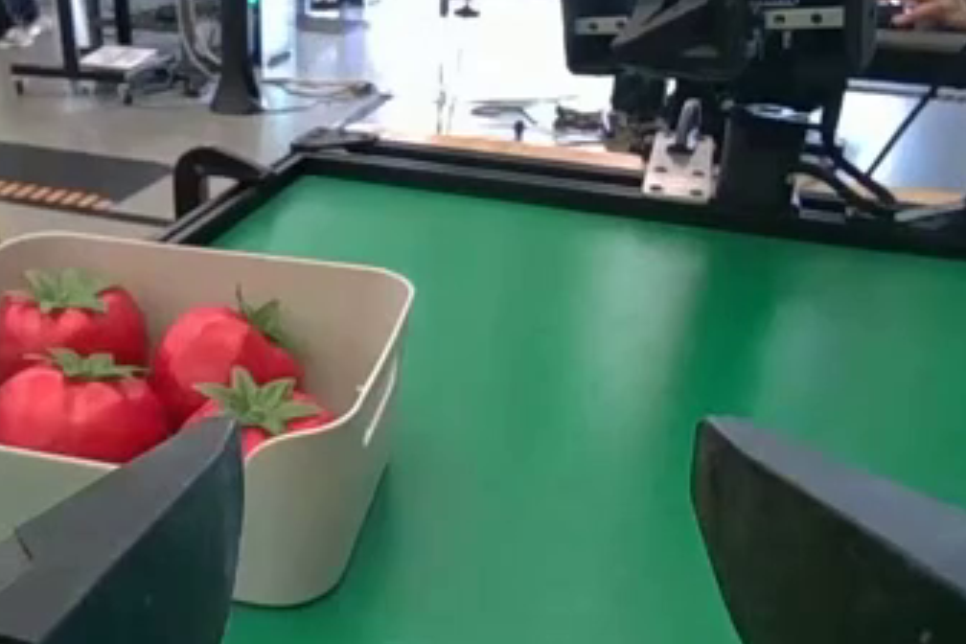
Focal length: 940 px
> If the hand keeps moving straight where it points, how far until the fingertips are level with the red tomato near (76, 314)? Give it in millimeters.
Approximately 278 mm.
> distance left right from fingers to the red tomato near (76, 314)? Give it in millimeters.
Something like 147 mm left.
